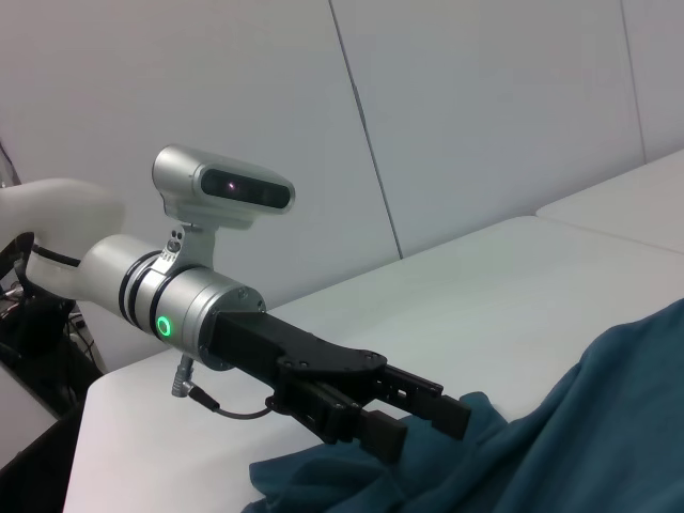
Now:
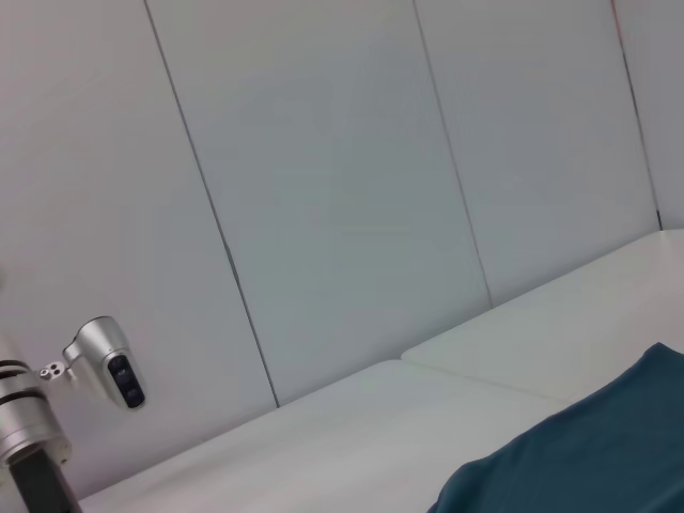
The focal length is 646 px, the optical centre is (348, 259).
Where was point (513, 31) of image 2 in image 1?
out of view
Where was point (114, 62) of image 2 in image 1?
out of view
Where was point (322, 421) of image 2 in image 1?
[449, 276]
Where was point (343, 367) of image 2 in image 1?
[471, 223]
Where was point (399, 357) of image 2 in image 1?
[533, 213]
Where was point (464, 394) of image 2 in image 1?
[610, 256]
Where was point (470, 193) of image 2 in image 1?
[632, 30]
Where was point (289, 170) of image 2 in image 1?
[423, 2]
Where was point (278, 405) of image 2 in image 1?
[402, 255]
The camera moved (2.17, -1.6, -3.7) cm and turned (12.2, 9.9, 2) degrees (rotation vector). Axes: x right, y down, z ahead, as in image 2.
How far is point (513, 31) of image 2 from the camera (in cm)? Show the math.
Match in image 1: out of view, so can't triangulate
Depth: about 104.2 cm
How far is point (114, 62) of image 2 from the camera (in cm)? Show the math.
Match in image 1: out of view, so can't triangulate
Depth: about 79.2 cm
